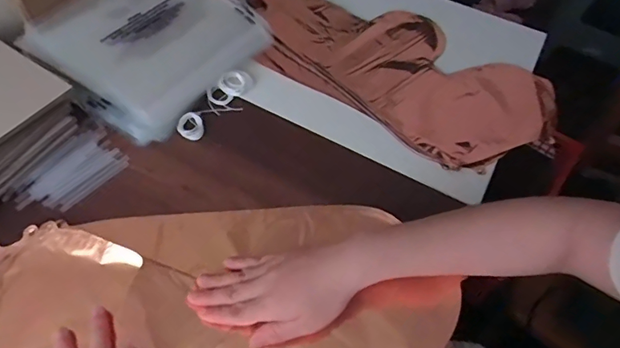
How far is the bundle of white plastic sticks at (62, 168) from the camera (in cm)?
47.8
